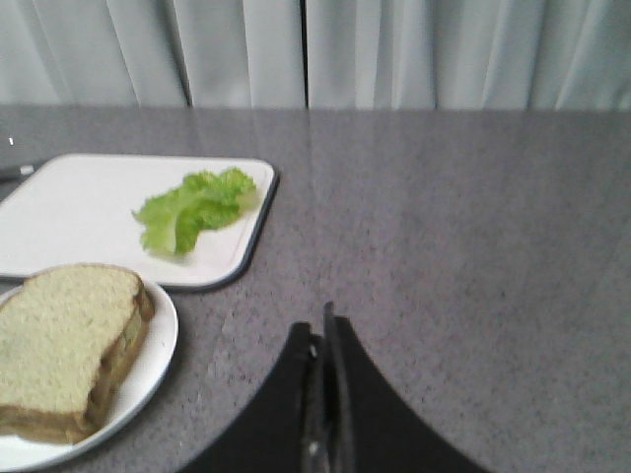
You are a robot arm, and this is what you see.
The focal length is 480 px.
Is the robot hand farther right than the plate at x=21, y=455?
Yes

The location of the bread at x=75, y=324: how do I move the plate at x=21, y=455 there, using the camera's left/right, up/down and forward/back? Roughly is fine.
0.01 meters right / 0.08 meters up / 0.05 meters forward

